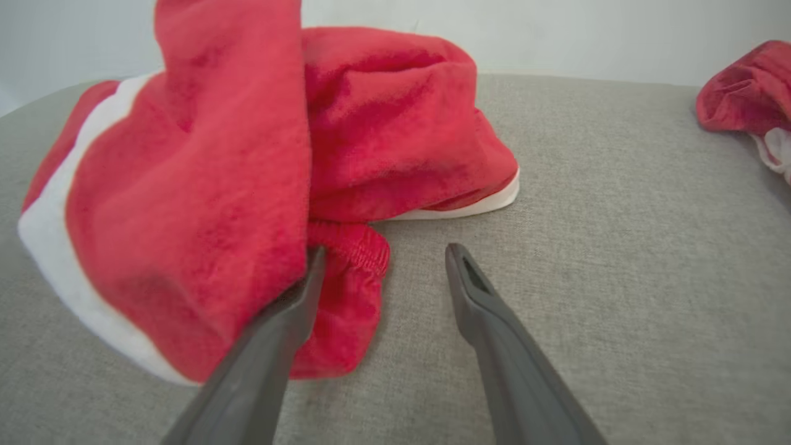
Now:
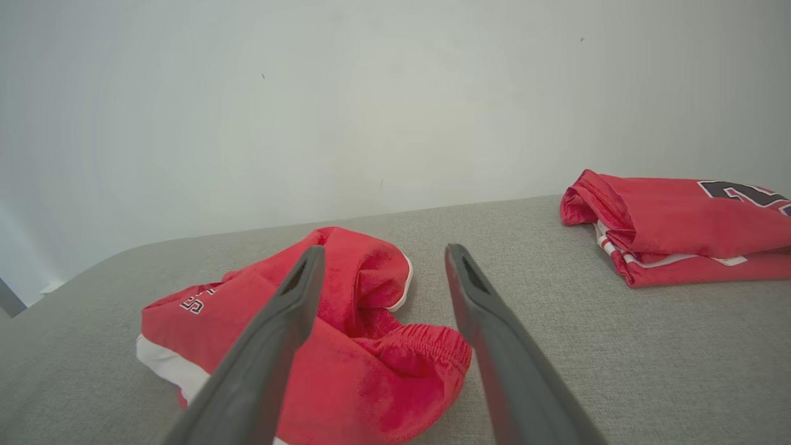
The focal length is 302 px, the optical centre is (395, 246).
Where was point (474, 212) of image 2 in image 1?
[555, 86]
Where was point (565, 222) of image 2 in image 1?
[707, 125]
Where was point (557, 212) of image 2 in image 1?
[690, 108]
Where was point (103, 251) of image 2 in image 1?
[58, 88]
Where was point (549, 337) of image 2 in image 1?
[700, 326]
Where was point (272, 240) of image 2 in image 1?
hidden
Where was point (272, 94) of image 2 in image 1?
out of view
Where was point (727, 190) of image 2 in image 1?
out of view
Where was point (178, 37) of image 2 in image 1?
out of view
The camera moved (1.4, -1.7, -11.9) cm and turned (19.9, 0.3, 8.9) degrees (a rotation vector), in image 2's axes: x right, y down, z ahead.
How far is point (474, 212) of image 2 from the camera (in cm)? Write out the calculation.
Match in image 1: (555, 86)
Lens distortion: small
Corrected for the turn = (555, 86) rotated by (-19.9, -0.3, -8.9) degrees = (518, 184)
Parallax in x = 518 - 474 = 44 px
Pixels from centre = 518 - 395 = 123 px
Depth = (focal length * move right - pixels from centre * move ahead) / parallax = (302 * 1.4 - 123 * (-11.9)) / 44 = (422.8 - (-1463.7)) / 44 = 1886.5 / 44 = 42.9 cm
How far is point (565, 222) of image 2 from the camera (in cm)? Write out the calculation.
Match in image 1: (707, 125)
Lens distortion: too large to triangulate
Depth ~ 34.1 cm
